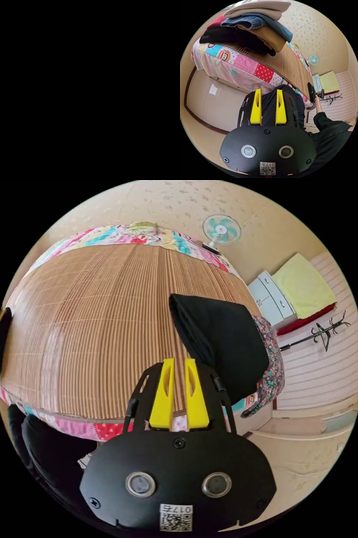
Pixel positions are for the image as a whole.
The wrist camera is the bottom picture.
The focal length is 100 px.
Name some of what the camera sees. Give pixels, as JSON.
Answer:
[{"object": "yellow cloth", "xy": [304, 286]}, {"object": "folded black garment", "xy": [223, 340]}, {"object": "coat stand", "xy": [324, 331]}, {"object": "fan", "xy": [220, 229]}, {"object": "bamboo mat", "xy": [96, 329]}]

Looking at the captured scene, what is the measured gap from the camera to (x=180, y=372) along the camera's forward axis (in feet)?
0.70
